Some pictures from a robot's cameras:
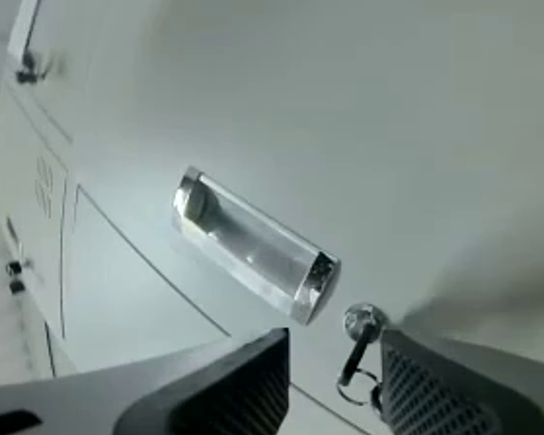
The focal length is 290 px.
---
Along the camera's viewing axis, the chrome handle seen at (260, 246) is 161 mm out.
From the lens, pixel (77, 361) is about 370 mm away.
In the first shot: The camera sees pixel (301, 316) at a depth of 153 mm.
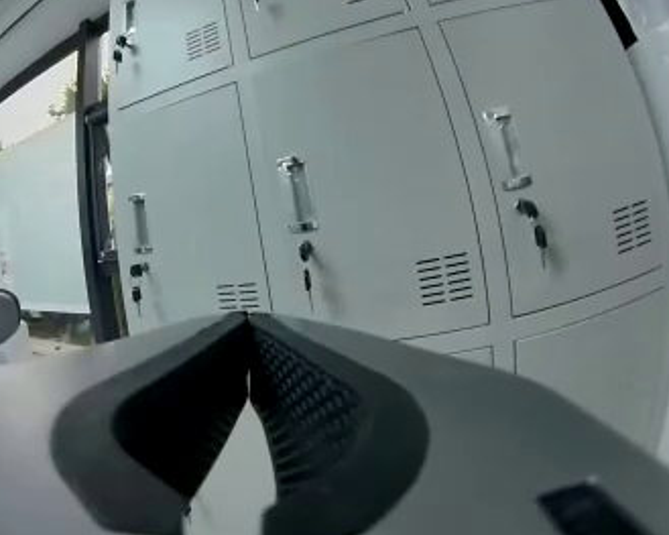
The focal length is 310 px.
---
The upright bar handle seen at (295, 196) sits 427 mm from the camera.
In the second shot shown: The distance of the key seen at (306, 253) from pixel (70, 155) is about 1922 mm.
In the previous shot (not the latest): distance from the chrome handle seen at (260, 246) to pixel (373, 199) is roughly 67 mm
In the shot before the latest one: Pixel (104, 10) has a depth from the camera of 227 mm.
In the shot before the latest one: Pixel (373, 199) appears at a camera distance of 124 mm.
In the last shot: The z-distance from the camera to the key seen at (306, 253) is 437 mm.
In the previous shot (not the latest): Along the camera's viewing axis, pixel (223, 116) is 162 mm out.
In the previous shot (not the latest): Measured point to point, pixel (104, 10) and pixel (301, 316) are 306 mm apart.
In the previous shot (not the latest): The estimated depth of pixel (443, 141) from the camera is 104 mm.
